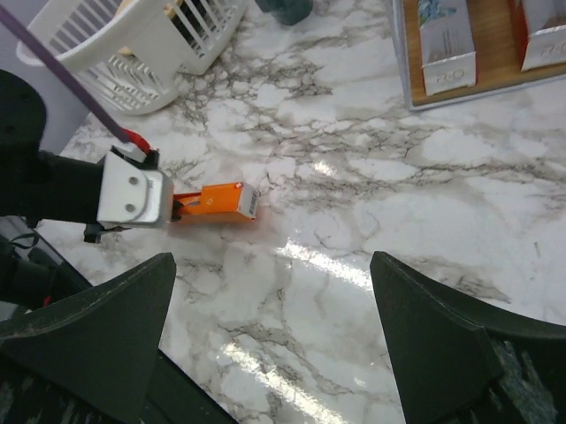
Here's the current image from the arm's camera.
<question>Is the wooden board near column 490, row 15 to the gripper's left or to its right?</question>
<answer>Right</answer>
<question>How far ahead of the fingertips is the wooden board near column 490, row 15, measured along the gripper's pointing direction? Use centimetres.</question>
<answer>~32.6 cm</answer>
